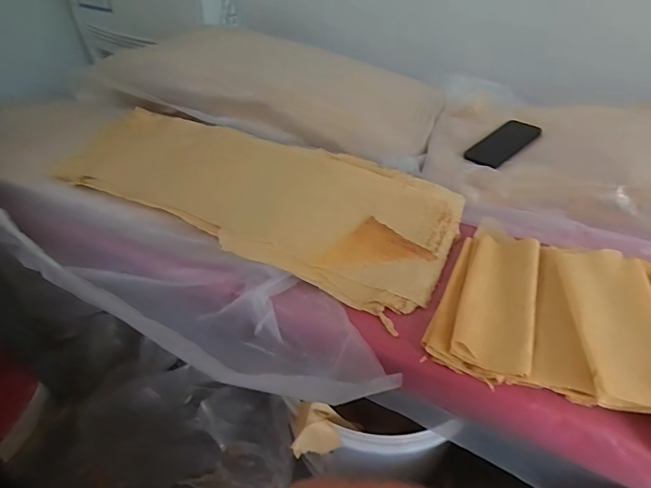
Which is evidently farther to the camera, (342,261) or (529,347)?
(342,261)

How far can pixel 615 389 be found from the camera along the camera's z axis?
1.736 feet

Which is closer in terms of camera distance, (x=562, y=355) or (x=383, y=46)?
(x=562, y=355)

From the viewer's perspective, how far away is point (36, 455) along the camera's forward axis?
43.85 inches

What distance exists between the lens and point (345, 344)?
627 mm

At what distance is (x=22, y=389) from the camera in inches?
52.09

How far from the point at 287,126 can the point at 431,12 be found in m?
1.236

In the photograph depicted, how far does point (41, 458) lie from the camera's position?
41.95 inches

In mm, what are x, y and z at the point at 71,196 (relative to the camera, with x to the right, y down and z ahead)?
(-450, -84, 788)

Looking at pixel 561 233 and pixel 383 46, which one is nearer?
pixel 561 233

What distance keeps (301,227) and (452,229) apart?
0.274 meters

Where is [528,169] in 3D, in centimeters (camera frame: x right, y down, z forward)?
(38.3, -14.0, 83.7)

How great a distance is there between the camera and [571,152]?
2.816ft

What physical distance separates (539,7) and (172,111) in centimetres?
150.8

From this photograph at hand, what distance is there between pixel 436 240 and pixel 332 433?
385 millimetres

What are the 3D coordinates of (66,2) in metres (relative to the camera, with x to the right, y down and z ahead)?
(-1.001, -0.935, 1.718)

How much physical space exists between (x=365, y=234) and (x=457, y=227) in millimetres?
175

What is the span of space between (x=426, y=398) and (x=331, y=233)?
31.0 centimetres

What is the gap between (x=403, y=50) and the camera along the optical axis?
1964 millimetres

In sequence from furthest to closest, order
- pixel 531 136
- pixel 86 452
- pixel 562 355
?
pixel 86 452 > pixel 531 136 > pixel 562 355

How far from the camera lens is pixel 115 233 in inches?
33.04

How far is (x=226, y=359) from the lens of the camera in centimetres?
73.0

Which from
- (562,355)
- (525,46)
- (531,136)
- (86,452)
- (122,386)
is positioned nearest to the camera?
(562,355)
